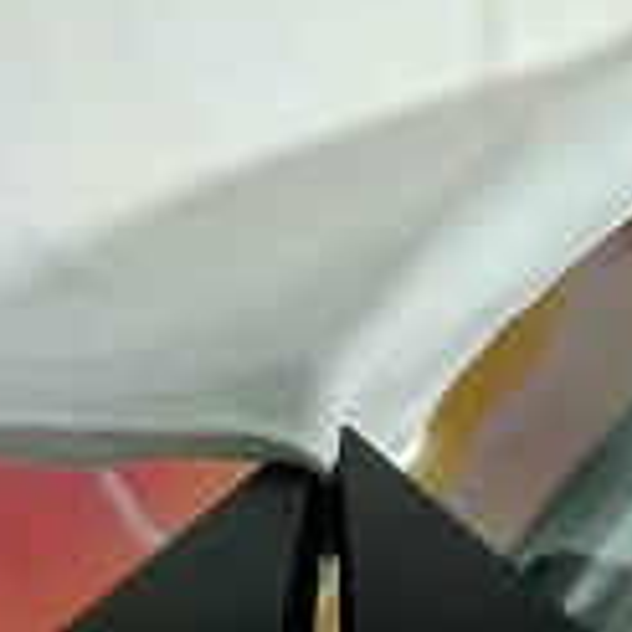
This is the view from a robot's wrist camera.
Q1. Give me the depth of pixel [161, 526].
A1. ~15.2 inches.

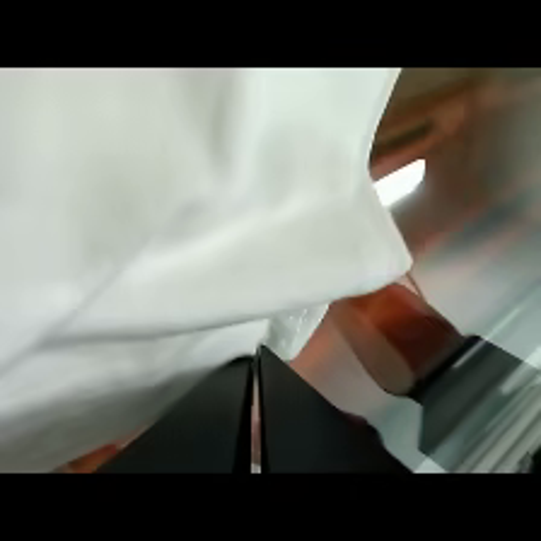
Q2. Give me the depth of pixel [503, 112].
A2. ~11.0 inches.

